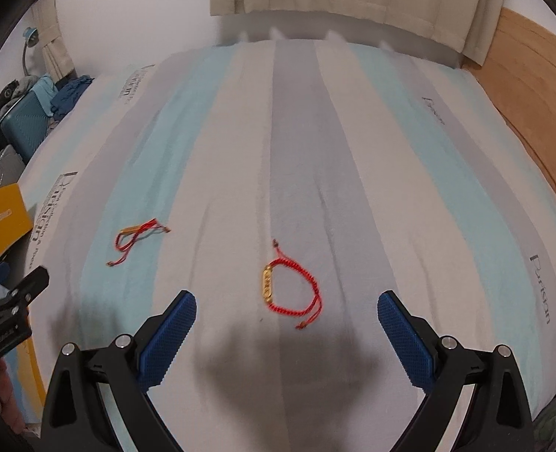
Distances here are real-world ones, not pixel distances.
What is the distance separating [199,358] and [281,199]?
0.224 metres

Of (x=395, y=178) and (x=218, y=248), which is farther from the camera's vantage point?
(x=395, y=178)

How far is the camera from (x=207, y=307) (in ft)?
0.750

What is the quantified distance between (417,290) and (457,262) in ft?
0.296

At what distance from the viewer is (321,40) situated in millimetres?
706

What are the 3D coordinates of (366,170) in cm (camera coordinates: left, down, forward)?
(-14.3, -9.1, 34.6)

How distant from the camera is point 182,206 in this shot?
1.012ft

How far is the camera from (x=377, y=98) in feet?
1.633

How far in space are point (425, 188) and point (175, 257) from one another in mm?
395

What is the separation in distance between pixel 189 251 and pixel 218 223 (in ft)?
0.175

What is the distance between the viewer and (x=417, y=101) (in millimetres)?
520

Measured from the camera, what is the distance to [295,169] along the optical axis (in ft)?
1.133

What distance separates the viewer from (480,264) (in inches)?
9.52

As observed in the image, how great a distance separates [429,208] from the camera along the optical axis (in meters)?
0.301

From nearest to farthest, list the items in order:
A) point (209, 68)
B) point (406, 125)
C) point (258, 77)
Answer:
point (406, 125)
point (258, 77)
point (209, 68)

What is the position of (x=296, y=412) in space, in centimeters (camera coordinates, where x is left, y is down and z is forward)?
(-1.5, 18.3, 17.0)

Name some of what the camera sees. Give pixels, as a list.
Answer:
- red bracelet (292, 286)
